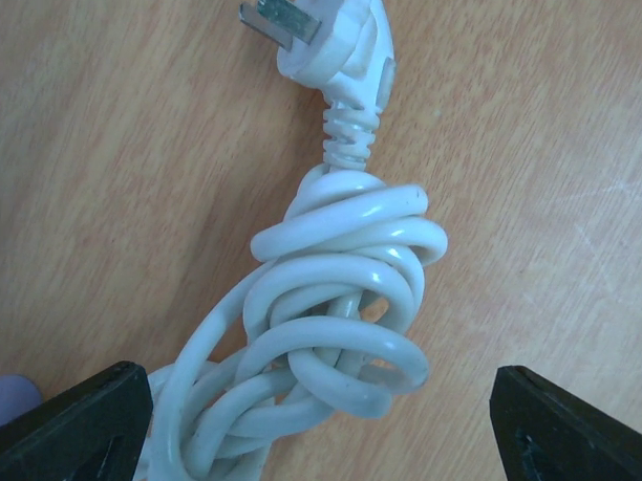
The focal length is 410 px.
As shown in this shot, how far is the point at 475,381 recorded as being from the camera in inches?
5.60

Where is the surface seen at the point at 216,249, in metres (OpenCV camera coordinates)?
(-0.035, 0.003, 0.139)

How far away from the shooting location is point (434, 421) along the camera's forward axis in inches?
5.64

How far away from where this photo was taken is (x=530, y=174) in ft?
0.448

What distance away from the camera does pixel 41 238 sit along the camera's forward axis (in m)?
0.140

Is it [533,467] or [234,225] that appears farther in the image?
[234,225]

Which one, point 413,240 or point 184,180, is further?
point 184,180

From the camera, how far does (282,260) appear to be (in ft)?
0.342

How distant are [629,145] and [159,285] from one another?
16.5cm

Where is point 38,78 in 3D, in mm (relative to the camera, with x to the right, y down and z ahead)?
(-95, -54, 135)

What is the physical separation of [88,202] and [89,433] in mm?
91

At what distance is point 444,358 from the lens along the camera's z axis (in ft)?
0.464

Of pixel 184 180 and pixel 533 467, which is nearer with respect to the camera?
pixel 533 467

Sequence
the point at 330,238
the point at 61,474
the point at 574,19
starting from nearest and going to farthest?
the point at 61,474, the point at 330,238, the point at 574,19

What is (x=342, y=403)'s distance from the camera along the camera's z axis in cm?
9.7

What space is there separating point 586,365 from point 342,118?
11.9cm

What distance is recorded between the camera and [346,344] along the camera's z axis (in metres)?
0.097

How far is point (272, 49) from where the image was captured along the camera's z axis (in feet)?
0.440

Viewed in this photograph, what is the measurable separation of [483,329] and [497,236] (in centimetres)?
3.2

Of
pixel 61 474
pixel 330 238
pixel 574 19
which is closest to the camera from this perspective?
pixel 61 474

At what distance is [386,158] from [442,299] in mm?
51

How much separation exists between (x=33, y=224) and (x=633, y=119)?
205 mm

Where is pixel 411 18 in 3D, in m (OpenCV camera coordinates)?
(0.030, -0.072, 0.133)
